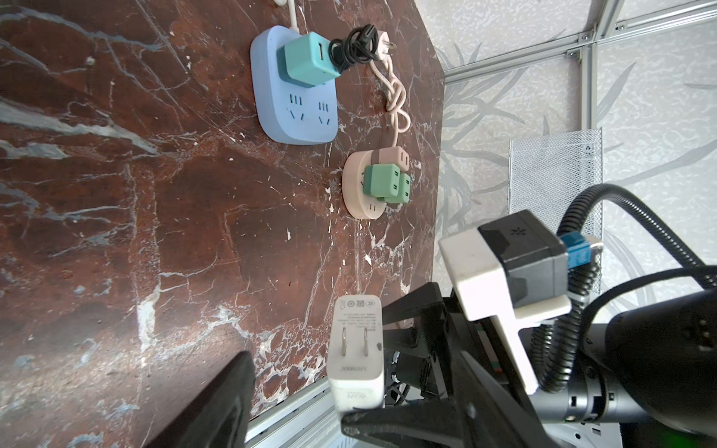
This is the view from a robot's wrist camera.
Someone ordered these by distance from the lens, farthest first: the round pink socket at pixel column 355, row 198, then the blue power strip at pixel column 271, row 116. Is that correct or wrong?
correct
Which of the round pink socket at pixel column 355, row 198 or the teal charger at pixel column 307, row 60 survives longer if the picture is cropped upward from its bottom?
the teal charger
